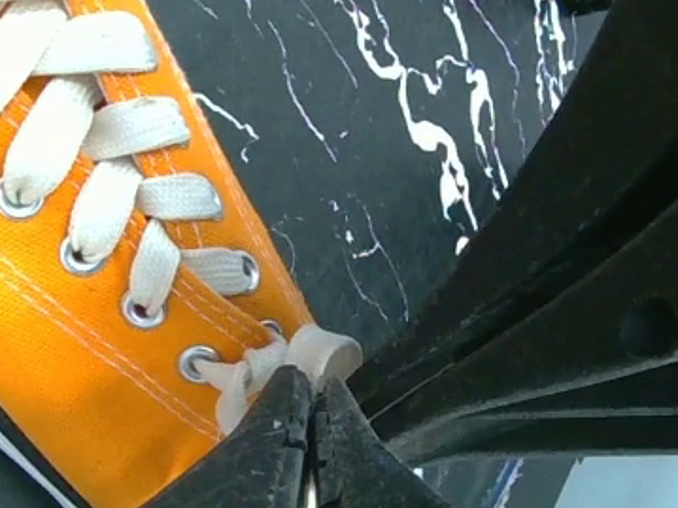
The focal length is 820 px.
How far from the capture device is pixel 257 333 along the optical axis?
173mm

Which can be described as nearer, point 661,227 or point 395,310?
point 661,227

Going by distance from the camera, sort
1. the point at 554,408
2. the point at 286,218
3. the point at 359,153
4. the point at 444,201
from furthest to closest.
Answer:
1. the point at 444,201
2. the point at 359,153
3. the point at 286,218
4. the point at 554,408

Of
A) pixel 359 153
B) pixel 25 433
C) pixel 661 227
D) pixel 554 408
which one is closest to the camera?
pixel 661 227

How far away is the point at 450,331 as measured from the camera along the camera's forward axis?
0.140 m

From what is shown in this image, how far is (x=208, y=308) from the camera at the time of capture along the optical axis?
6.60 inches

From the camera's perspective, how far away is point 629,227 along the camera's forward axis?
0.120 m

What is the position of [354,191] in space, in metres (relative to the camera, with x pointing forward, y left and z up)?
(0.298, -0.005, 0.022)

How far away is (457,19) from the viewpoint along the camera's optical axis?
0.349 m

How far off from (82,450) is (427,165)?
0.202 m

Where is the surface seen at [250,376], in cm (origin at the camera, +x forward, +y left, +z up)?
(17.0, 1.9, -2.6)

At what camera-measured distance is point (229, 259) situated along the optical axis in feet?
0.556

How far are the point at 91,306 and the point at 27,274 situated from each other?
0.58 inches

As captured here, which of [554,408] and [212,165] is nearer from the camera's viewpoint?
[554,408]

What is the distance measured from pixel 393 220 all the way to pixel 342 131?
0.044 meters

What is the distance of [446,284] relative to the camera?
5.56 inches

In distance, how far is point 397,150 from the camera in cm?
31.7

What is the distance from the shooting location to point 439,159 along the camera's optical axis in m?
0.340

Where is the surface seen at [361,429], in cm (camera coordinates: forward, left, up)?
(11.4, -0.3, -2.5)

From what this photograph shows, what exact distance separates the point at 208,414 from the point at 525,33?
0.283 metres

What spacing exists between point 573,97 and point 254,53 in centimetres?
15.4

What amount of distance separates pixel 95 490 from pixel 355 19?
0.190 m

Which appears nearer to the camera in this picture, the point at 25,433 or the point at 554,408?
the point at 554,408
